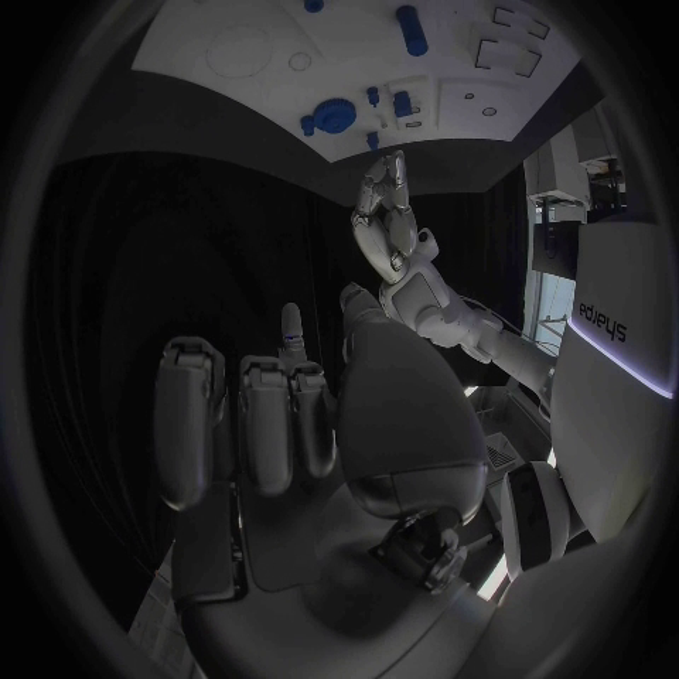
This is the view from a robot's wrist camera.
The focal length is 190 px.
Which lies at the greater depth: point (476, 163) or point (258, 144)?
point (476, 163)
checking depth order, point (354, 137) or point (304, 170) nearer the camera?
point (354, 137)
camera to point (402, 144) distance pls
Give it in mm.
299 mm
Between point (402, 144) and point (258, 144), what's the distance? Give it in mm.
281 mm
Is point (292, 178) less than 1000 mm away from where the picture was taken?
yes
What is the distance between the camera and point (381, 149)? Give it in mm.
321 mm
